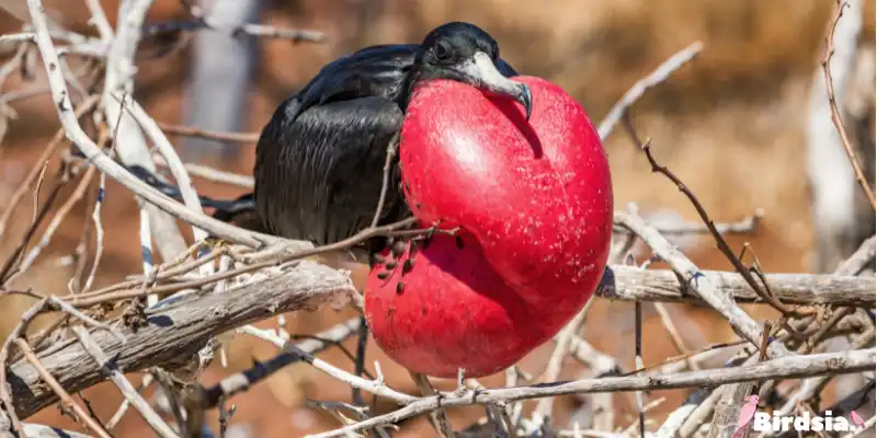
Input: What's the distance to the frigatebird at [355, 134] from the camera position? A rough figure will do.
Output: 171 cm
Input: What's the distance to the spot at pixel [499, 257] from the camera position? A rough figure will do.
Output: 152 cm
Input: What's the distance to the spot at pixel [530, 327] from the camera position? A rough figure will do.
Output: 157 cm
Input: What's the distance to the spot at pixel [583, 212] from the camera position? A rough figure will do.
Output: 152 cm
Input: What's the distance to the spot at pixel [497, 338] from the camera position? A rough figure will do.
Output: 156 cm
